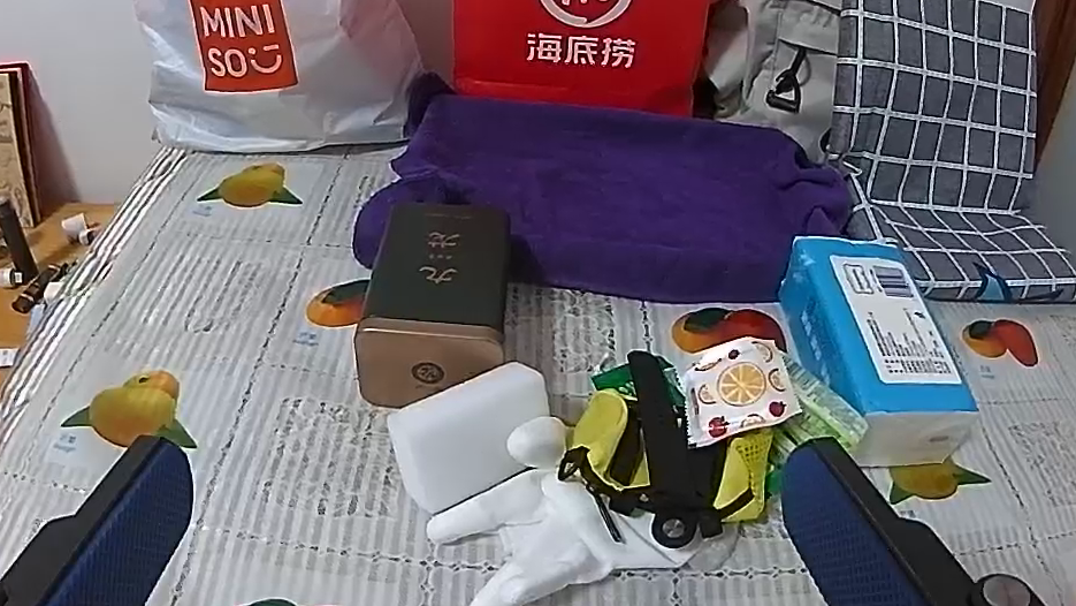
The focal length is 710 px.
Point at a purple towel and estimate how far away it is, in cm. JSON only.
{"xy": [617, 190], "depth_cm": 59.2}
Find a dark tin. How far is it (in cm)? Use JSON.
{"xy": [433, 305], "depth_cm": 38.3}
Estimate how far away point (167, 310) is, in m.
0.454
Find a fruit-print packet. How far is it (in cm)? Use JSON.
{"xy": [738, 386], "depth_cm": 35.8}
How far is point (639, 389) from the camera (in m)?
0.389
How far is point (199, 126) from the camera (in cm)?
60.0
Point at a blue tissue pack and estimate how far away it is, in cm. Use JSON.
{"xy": [882, 340], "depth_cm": 38.0}
